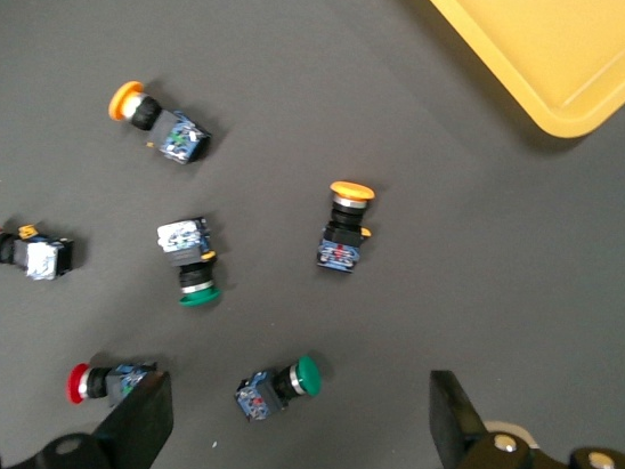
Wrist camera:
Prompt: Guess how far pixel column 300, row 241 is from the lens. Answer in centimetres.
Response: About 42.2 centimetres.

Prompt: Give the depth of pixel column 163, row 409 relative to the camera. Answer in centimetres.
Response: 14.7 centimetres.

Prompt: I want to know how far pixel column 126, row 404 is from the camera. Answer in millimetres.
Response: Maybe 127 millimetres.

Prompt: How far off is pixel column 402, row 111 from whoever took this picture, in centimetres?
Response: I'd say 39.0 centimetres.

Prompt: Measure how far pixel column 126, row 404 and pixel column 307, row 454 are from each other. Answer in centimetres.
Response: Roughly 39.3 centimetres.

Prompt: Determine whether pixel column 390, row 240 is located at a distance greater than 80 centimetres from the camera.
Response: No.

